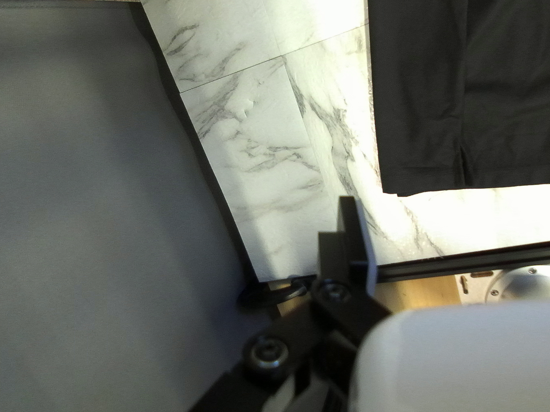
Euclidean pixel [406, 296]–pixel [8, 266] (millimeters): 477
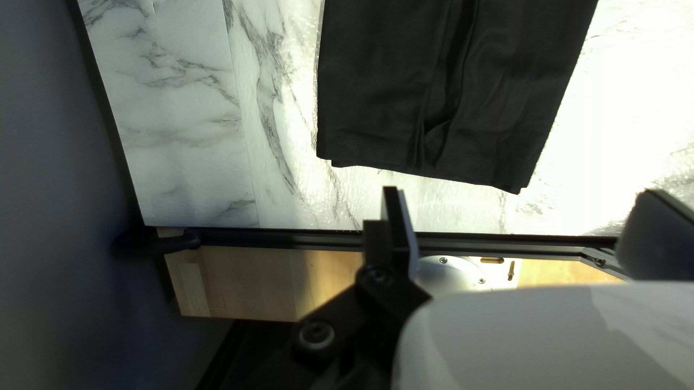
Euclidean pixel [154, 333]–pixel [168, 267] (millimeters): 117
